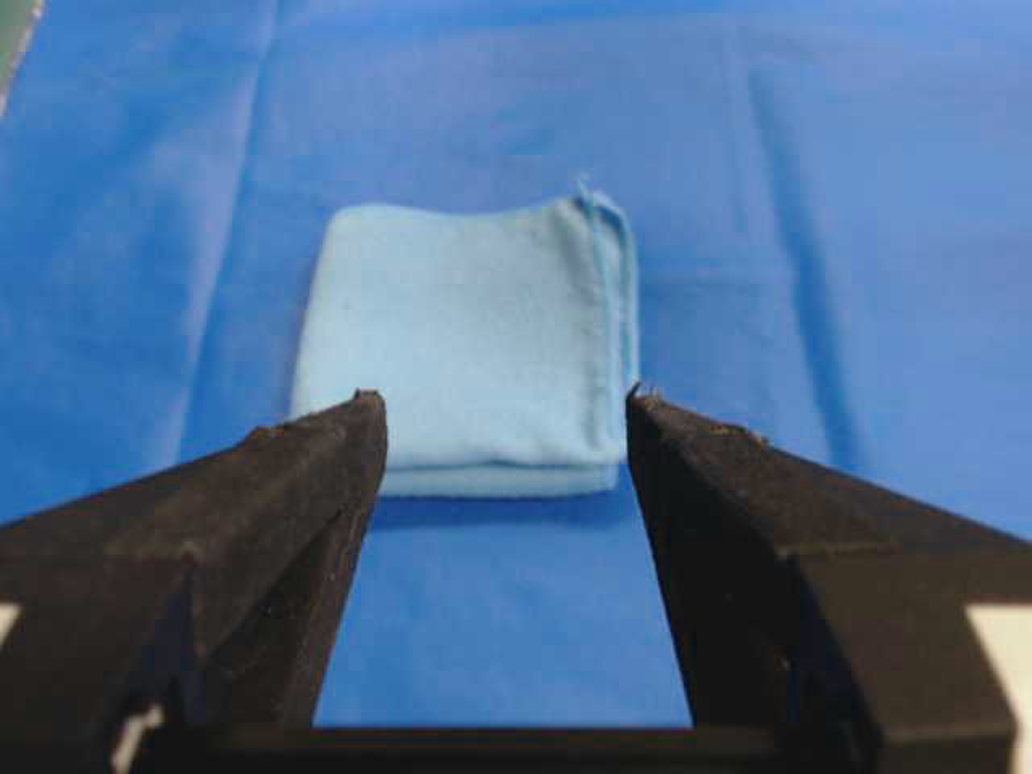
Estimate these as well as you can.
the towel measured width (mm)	152
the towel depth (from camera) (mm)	455
